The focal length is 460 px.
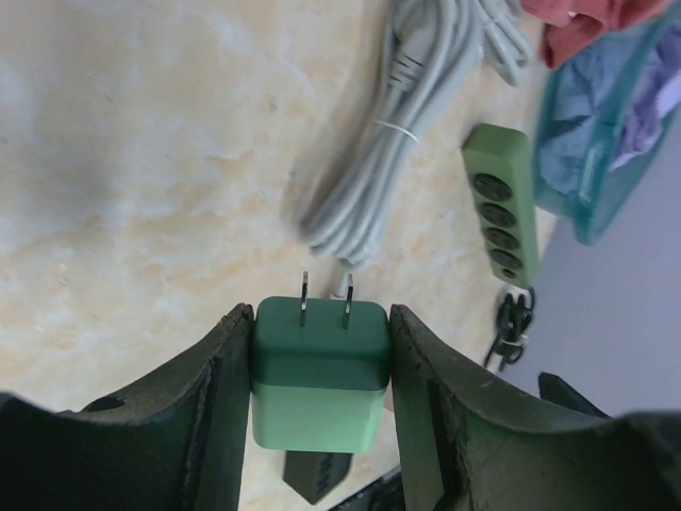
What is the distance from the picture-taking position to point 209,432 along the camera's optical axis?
81 mm

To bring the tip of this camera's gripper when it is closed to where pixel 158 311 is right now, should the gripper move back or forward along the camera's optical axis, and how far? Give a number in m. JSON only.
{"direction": "forward", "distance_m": 0.066}

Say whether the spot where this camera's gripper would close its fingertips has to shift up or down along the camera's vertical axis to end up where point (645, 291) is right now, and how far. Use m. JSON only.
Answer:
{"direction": "down", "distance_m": 0.036}

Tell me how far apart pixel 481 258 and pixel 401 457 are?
43.8 centimetres

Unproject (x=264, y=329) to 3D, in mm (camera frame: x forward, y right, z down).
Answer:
(131, -22, 21)

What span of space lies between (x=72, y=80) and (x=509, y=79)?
316mm

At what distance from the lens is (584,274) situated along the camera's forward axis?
0.773 meters

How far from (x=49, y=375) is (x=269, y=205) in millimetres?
129

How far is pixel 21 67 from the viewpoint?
14.2 cm

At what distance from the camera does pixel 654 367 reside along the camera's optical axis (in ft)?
2.344

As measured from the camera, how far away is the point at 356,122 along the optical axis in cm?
27.9

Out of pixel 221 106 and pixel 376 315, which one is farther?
pixel 221 106

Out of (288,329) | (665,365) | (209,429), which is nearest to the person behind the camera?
(209,429)

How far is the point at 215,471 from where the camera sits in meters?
0.086

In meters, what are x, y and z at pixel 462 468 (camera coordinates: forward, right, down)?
(0.070, 0.018, 0.032)

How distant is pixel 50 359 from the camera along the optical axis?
0.599 ft

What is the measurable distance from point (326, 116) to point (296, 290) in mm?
107

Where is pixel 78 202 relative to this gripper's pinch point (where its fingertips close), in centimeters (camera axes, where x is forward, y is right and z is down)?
(2.1, -9.4, -3.9)

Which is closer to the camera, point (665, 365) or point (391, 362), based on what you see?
point (391, 362)

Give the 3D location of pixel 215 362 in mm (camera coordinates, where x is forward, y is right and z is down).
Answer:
(94, -26, 22)

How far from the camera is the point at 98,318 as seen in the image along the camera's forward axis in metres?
0.193

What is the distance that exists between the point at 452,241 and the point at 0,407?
0.439 metres

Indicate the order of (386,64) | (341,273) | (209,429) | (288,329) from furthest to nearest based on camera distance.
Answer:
(341,273) → (386,64) → (288,329) → (209,429)

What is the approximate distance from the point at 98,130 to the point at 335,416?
5.24 inches

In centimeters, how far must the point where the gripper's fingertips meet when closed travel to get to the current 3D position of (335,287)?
17.2

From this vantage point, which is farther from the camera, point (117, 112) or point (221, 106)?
point (221, 106)

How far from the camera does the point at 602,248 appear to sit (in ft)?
2.492
